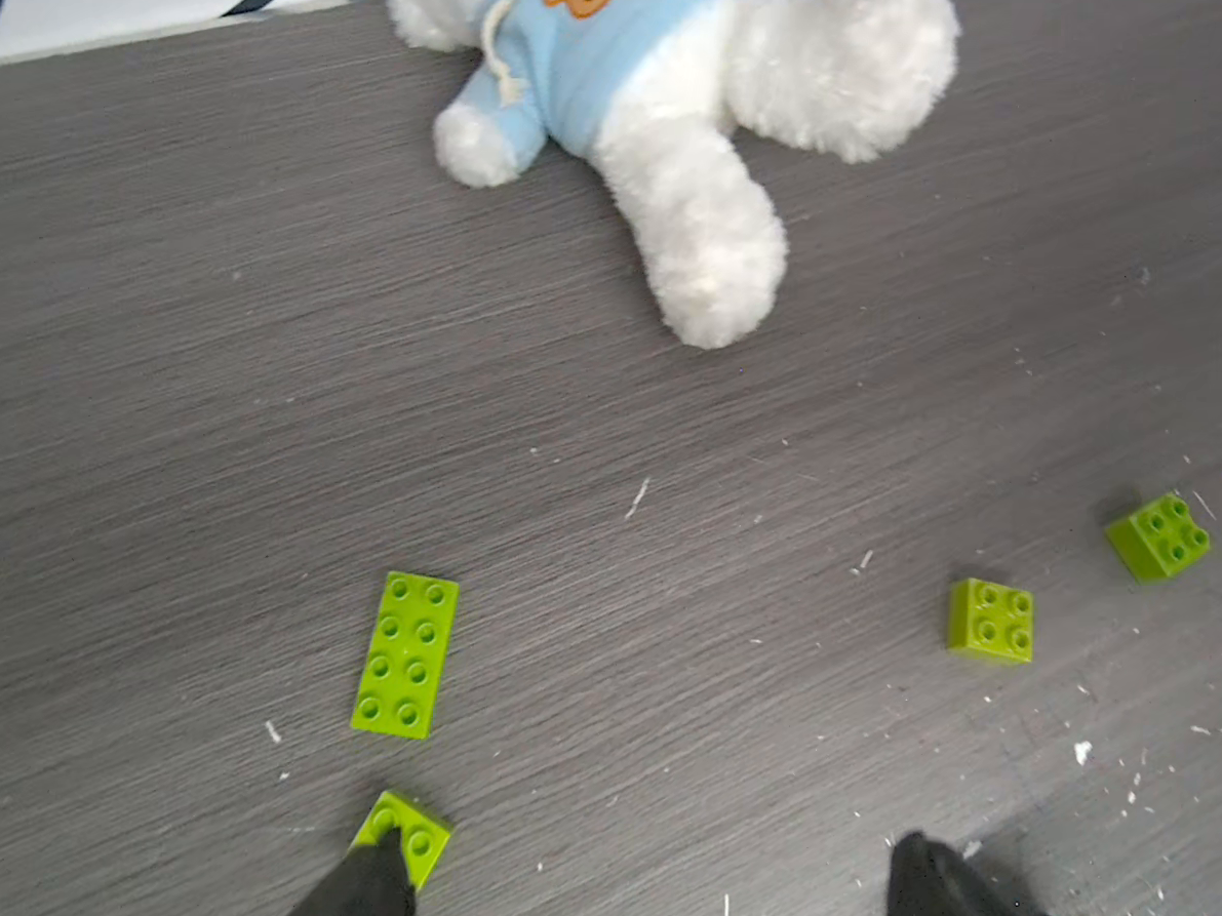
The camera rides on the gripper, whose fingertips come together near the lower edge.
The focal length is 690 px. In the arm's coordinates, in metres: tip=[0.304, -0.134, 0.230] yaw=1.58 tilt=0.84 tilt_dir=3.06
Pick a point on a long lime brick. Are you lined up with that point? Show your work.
Long lime brick: at (405, 654)
Spot straight below the gripper: (586, 812)
Gap right in the picture ≈ -0.080 m
Gap up in the picture ≈ 0.060 m
Picture right, in the arm's axes = (cos(yaw), sin(yaw)) = (cos(1.58), sin(1.58)) = (-0.009, 1.000)
Picture up, in the arm's axes = (-sin(yaw), cos(yaw)) = (-1.000, -0.009)
Move = gap right · picture right + gap up · picture up = -0.080 · (-0.009, 1.000) + 0.060 · (-1.000, -0.009) = (-0.059, -0.081) m
Target = tip + move = (0.304, -0.134) + (-0.059, -0.081) = (0.245, -0.215) m
Length of the move = √((-0.059)² + (-0.081)²) = 0.100 m
Lined up (within 0.02 m)? 0.100 ≥ 0.02, so no
